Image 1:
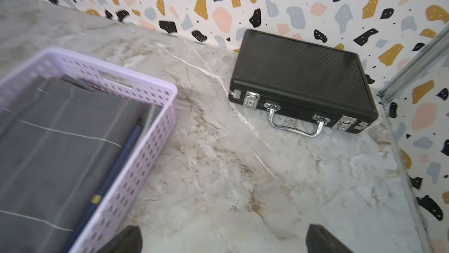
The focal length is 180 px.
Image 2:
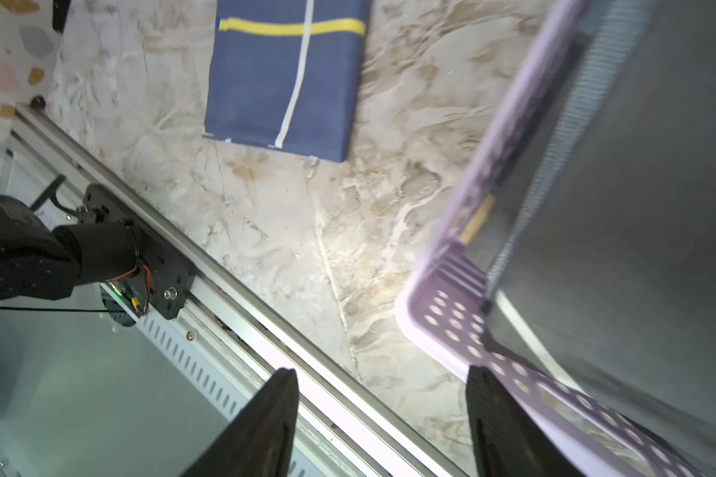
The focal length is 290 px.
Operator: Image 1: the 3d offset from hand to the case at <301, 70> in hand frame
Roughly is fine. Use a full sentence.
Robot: Expressed in the hand's own frame, the displacement to the case at <301, 70> is 16 cm right, 3 cm up and 34 cm forward.
